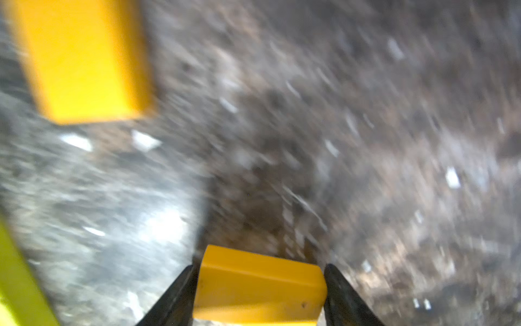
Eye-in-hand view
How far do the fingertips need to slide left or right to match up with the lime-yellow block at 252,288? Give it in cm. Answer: 0.3 centimetres to the left
